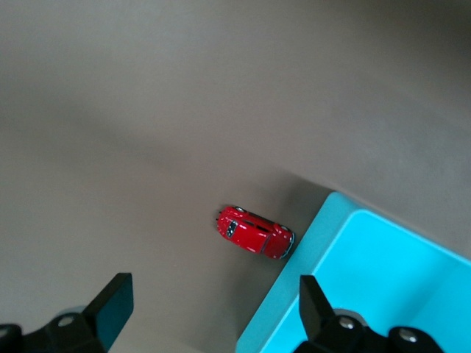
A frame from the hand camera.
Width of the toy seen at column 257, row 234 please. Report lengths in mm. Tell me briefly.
Maybe 44 mm.
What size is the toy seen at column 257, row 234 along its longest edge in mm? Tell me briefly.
About 103 mm.
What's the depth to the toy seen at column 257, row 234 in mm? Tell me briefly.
Close to 359 mm.
